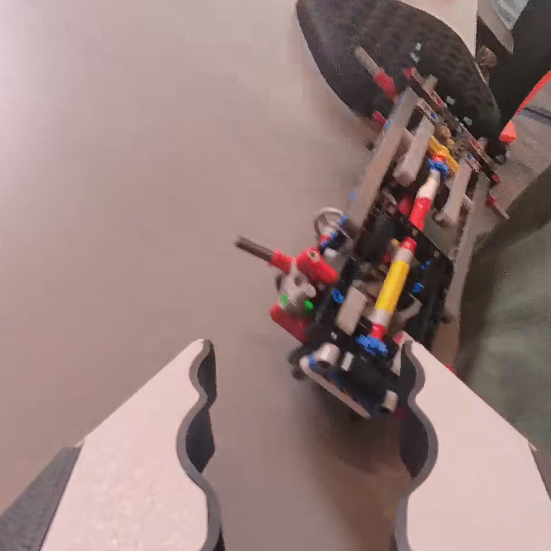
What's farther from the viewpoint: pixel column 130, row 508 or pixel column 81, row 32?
pixel column 81, row 32

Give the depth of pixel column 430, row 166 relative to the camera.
approximately 27.2cm

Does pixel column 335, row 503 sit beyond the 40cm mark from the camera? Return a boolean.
false

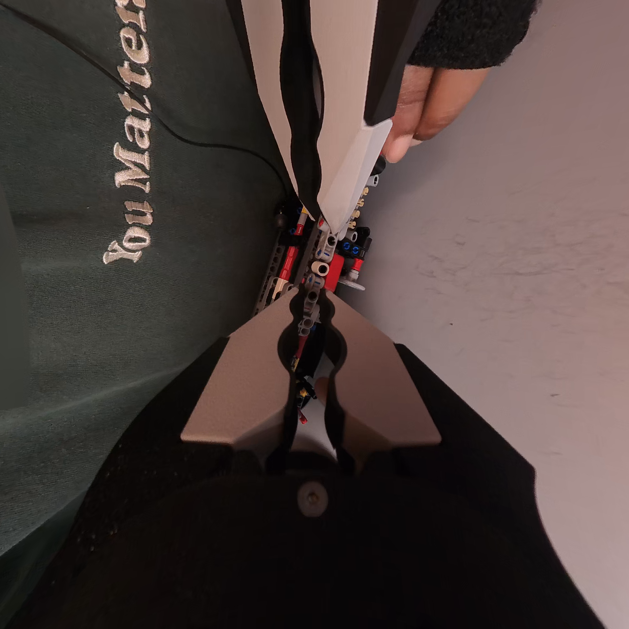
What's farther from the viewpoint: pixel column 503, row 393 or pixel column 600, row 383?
pixel column 503, row 393

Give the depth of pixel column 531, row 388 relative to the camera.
approximately 14.1cm

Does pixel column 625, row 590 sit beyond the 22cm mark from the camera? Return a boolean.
false

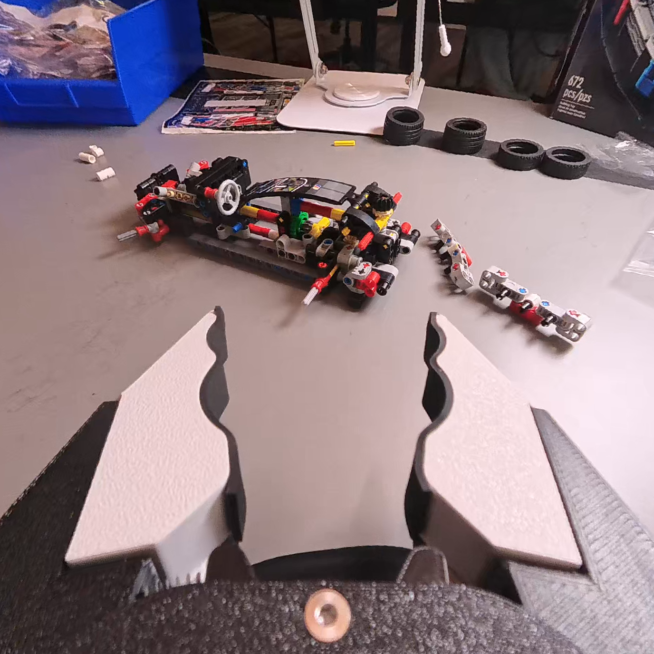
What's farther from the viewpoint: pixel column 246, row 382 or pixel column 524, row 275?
pixel column 524, row 275

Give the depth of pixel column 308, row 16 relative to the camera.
approximately 51.2cm

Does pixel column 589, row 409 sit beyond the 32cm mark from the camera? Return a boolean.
false

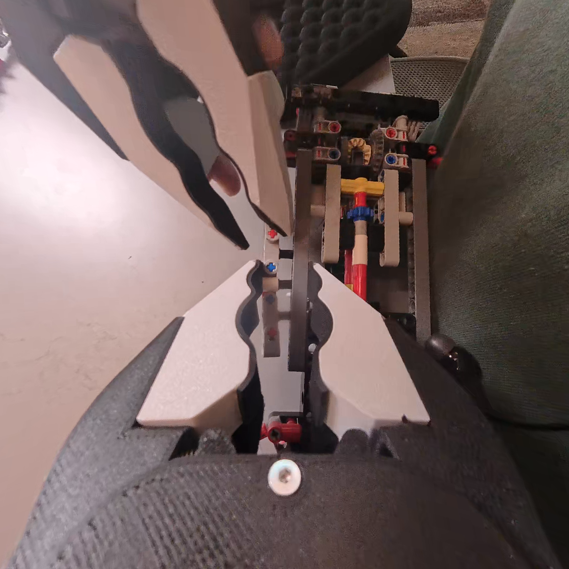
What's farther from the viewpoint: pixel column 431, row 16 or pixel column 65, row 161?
pixel column 431, row 16

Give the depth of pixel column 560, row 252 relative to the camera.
approximately 8.2cm

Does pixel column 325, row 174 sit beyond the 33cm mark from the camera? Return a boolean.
false

